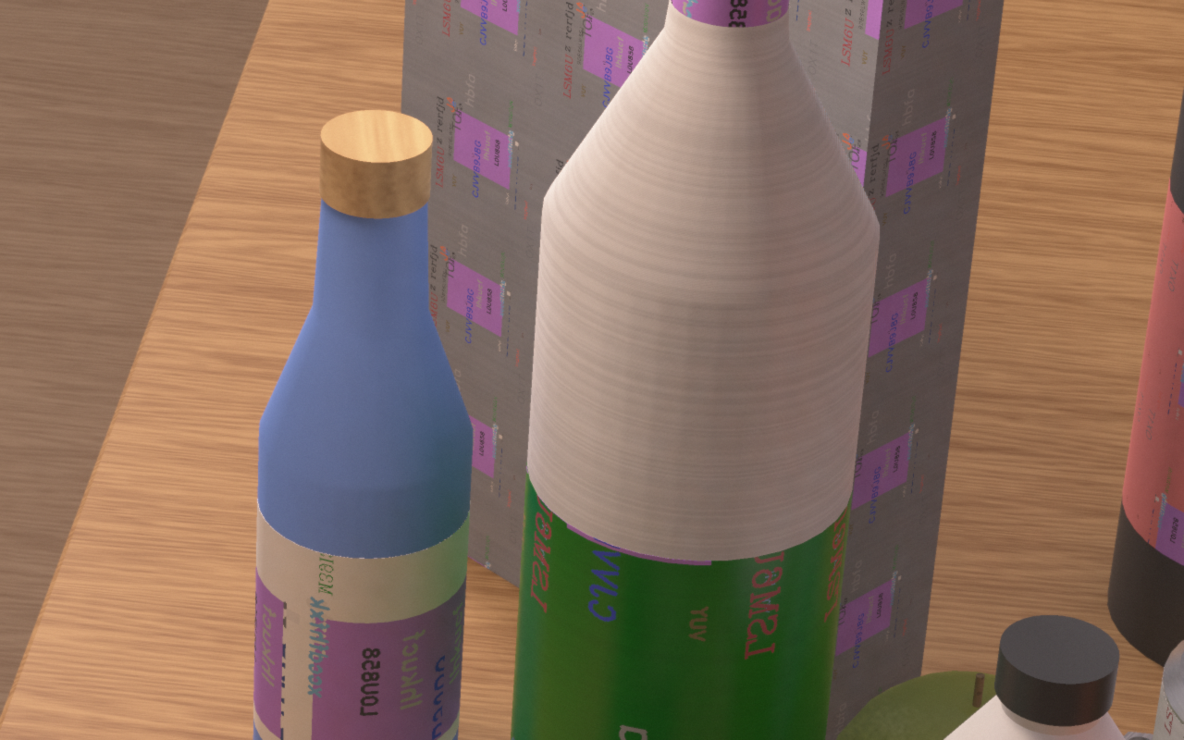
[request] What's the distance from my viewpoint to the bottle at 364,469?
(A) 1.10 metres
(B) 0.78 metres
(C) 1.54 metres
[reply] (A) 1.10 metres
[request] From where this photo was taken, how far away is the surface at 509,647?
(A) 1.28 metres
(B) 0.68 metres
[reply] (A) 1.28 metres
[request] What's the distance between the surface at 523,172 and the bottle at 364,469?
(A) 0.11 metres
(B) 0.17 metres
[reply] (B) 0.17 metres
